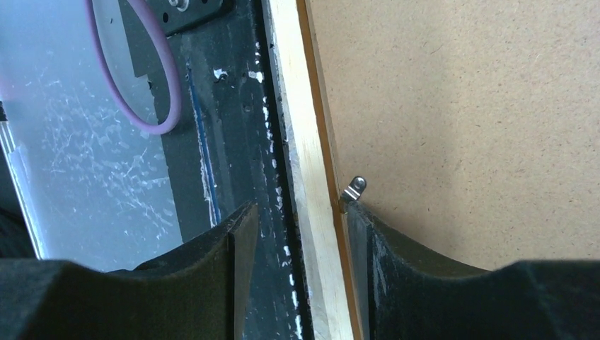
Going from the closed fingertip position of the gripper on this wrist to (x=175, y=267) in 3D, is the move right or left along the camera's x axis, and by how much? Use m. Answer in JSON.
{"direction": "left", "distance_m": 0.028}

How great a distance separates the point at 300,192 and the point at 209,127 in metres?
0.080

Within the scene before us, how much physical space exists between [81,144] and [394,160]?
344 millimetres

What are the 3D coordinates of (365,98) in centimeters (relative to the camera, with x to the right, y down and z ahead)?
(2.8, -3.6, 14.5)

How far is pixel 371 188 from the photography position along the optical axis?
0.151m

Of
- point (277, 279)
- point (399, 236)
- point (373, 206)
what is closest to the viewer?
point (399, 236)

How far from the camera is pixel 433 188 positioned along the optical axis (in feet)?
0.444

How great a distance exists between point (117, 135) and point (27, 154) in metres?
0.281

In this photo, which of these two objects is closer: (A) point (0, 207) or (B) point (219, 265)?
(B) point (219, 265)

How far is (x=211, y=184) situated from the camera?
220mm

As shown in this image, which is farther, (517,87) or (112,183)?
(112,183)

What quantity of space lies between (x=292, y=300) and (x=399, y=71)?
0.153 m

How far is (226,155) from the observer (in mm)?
206

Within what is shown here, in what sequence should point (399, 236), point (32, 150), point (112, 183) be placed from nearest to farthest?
point (399, 236), point (112, 183), point (32, 150)

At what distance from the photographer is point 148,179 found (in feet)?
0.884

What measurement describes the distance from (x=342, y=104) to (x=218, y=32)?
0.314 feet

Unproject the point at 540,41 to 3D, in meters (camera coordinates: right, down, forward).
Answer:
(0.080, -0.046, 0.103)

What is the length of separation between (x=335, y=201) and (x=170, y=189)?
6.24 inches

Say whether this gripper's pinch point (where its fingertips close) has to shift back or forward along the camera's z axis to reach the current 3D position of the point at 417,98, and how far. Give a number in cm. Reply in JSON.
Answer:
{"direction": "back", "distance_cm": 1.9}

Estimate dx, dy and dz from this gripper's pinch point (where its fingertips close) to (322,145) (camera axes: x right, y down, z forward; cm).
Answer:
(1.0, -3.0, 0.3)

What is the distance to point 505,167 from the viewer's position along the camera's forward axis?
11.9cm

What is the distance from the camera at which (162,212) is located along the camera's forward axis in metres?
0.270

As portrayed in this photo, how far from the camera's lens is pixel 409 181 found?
0.461ft

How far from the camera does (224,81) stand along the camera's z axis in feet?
0.636

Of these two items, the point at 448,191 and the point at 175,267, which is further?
the point at 448,191

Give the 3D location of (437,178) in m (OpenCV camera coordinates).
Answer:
(0.057, 0.001, 0.134)

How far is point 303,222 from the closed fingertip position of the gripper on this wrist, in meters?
0.039
